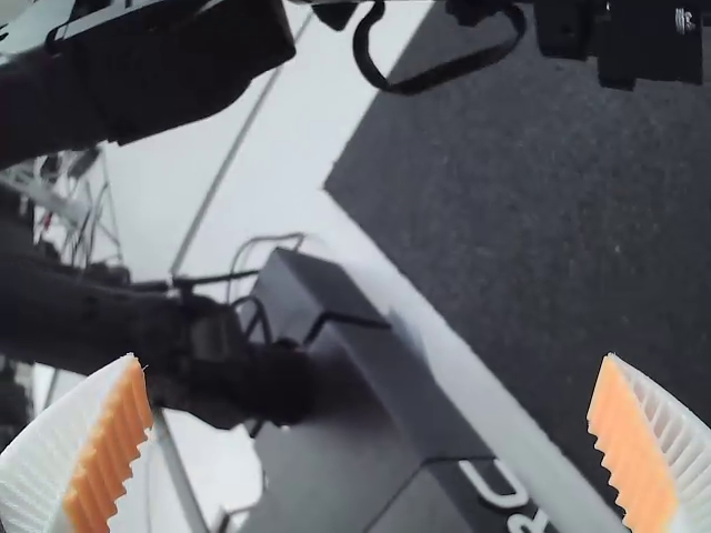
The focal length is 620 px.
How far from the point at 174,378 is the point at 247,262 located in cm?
36.0

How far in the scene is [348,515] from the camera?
0.40 m

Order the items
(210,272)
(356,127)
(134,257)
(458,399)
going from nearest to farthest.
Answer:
(458,399), (356,127), (210,272), (134,257)

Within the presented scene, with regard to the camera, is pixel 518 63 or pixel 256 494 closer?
pixel 518 63

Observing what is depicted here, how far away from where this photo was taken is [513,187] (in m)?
0.45

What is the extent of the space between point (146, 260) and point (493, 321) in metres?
0.74

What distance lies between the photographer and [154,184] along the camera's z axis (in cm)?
106.8

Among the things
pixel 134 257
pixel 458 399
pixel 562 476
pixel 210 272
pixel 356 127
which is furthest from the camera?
pixel 134 257

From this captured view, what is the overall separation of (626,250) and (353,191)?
0.30 m

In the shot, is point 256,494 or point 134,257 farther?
point 134,257

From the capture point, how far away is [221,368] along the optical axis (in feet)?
1.33

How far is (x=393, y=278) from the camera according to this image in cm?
53.6

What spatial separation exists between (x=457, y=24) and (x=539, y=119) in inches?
6.33

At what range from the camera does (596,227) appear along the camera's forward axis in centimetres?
38.6

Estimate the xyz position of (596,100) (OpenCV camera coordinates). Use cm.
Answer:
(17.1, -13.2, 40.3)

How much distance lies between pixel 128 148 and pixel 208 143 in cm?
49.5

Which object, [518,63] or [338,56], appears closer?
[518,63]

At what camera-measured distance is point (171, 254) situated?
36.20 inches

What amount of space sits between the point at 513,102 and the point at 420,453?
28.3 centimetres

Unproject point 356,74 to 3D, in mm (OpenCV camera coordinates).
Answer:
(-9, -229, 651)

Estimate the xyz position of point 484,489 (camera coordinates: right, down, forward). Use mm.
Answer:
(77, 133, 363)

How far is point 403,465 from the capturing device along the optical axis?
0.38 m

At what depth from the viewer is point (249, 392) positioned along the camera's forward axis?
1.410 feet
